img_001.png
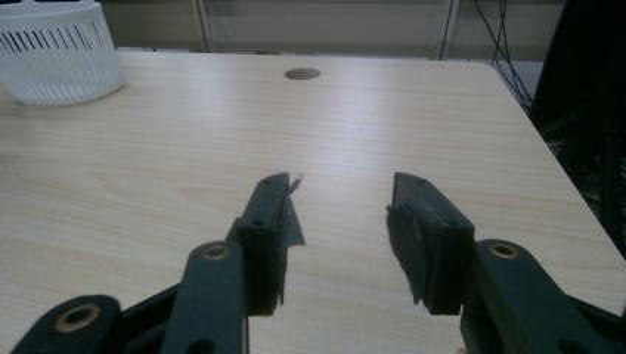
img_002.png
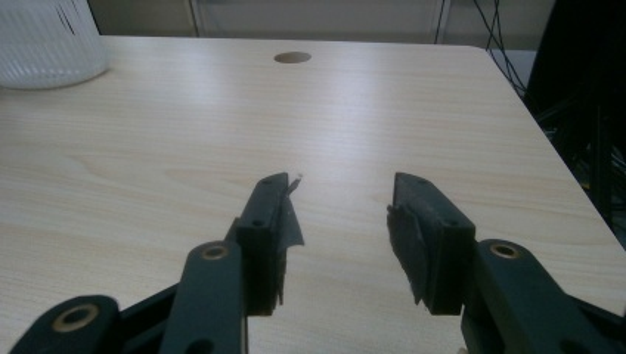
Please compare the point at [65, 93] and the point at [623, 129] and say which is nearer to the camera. the point at [65, 93]
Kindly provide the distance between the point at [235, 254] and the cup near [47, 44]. 412 millimetres
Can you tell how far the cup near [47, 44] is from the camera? 341 millimetres
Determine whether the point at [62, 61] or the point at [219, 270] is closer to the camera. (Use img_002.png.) the point at [219, 270]
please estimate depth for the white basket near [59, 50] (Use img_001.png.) 344 millimetres
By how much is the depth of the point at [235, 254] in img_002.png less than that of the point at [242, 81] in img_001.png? 364 millimetres
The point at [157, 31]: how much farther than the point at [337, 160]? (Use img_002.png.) 1435 millimetres
